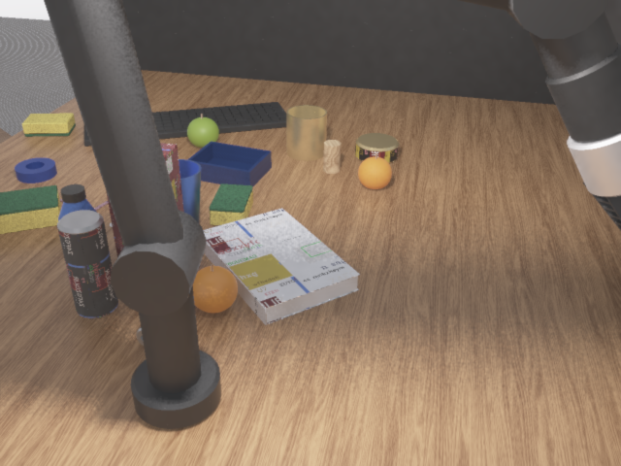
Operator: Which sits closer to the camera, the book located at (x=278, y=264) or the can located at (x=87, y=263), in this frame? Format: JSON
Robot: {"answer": "can"}
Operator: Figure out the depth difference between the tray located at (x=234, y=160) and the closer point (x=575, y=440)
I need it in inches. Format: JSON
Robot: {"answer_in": 21.9}
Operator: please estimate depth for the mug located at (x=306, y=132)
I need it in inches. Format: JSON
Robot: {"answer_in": 46.7}
